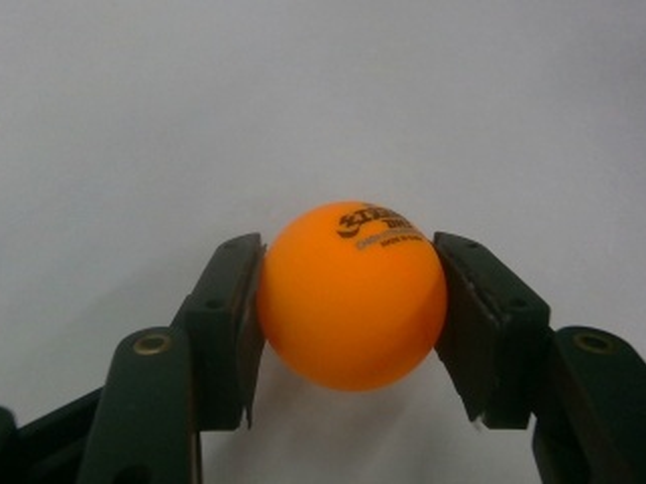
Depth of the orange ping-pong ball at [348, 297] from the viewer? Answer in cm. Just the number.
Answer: 6.7
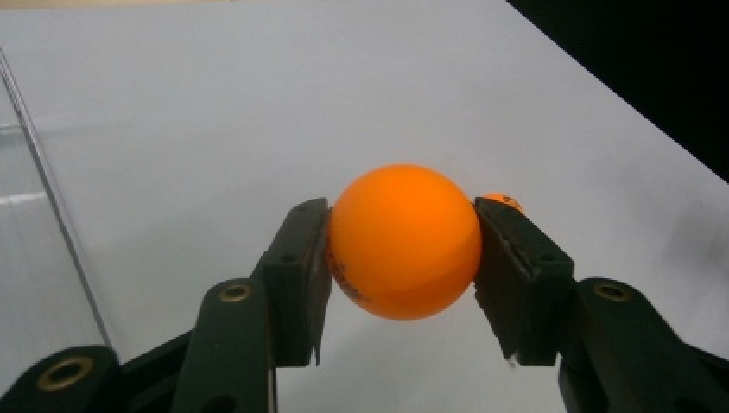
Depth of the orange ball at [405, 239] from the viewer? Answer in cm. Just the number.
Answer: 7.1
